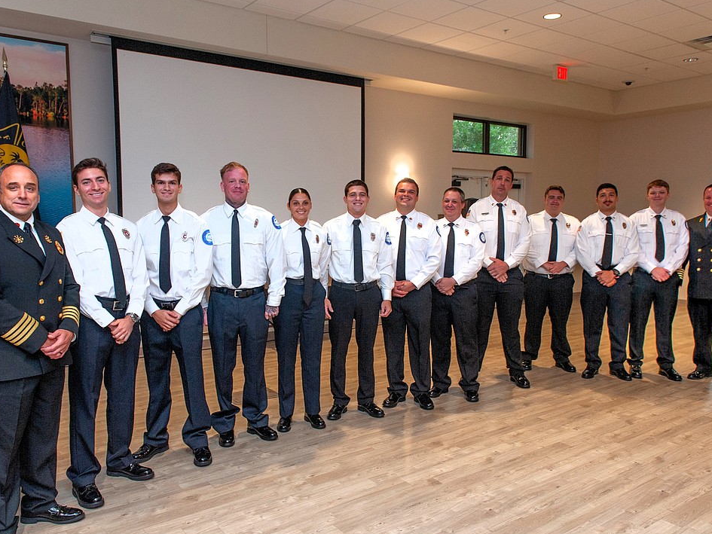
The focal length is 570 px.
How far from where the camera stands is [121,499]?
3.08m

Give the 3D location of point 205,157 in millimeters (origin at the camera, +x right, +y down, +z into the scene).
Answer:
(-1771, -1293, 6678)

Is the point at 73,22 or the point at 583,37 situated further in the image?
the point at 583,37

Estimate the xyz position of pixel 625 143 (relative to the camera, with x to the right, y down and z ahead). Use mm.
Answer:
(5328, -2440, 11169)

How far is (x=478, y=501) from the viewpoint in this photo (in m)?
3.05

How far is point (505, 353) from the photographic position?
5.26 metres

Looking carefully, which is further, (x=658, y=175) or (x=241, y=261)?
(x=658, y=175)

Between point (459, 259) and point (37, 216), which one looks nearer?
point (459, 259)

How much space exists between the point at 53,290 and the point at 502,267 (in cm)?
357

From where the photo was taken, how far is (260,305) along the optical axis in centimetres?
378

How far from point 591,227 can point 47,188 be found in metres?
5.55

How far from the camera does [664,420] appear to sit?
14.0ft

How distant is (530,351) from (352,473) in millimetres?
2942

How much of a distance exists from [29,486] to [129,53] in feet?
15.5

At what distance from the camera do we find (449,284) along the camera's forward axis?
14.9 feet

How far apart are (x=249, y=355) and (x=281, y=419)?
58 centimetres

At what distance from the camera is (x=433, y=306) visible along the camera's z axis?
471cm

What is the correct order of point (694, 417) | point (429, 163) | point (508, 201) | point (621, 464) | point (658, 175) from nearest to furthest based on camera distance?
point (621, 464)
point (694, 417)
point (508, 201)
point (429, 163)
point (658, 175)

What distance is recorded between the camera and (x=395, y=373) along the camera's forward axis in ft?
15.1

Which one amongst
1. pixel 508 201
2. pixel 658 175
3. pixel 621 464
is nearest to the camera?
pixel 621 464

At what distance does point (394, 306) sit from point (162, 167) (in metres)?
2.03

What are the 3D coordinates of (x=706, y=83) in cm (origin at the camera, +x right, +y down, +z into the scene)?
(578, -303, 932)

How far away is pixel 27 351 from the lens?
2.59 metres
